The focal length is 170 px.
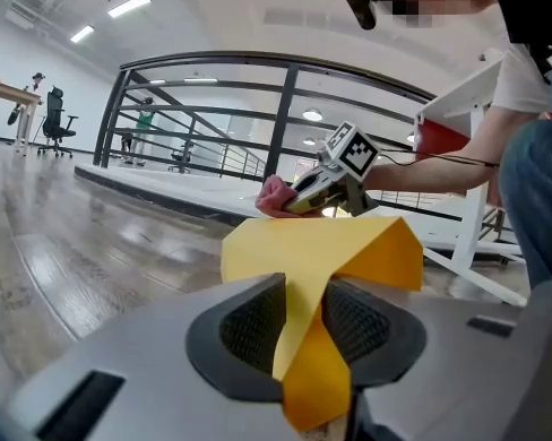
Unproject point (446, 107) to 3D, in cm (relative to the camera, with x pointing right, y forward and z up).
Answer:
(75.4, 43.0, 48.0)

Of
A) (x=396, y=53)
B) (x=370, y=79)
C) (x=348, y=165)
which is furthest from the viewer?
(x=396, y=53)

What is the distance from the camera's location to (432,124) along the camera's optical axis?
1.870ft

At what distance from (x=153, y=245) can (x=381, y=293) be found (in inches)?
22.55

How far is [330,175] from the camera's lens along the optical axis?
26.0 cm

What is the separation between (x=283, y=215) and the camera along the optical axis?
0.947 ft

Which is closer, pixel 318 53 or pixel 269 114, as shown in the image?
pixel 269 114

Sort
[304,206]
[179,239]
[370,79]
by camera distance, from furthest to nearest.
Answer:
[370,79]
[179,239]
[304,206]

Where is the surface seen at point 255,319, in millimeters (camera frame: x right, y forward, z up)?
(-11, 77, -46)

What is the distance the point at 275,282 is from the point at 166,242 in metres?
0.541

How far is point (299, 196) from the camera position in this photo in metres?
0.291

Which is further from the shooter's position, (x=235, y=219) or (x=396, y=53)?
(x=396, y=53)

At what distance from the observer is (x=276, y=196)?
10.71 inches

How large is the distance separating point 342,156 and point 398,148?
859 millimetres

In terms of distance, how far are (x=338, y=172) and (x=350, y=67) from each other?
941mm

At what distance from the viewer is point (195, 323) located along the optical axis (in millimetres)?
53

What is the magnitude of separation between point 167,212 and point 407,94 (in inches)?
59.66

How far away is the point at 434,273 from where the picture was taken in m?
0.538

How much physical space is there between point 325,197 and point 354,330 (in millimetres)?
226

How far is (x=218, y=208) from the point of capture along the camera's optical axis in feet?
2.693

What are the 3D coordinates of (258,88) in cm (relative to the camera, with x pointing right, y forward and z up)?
(-12.4, 81.0, 74.7)

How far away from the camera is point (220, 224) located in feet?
2.653
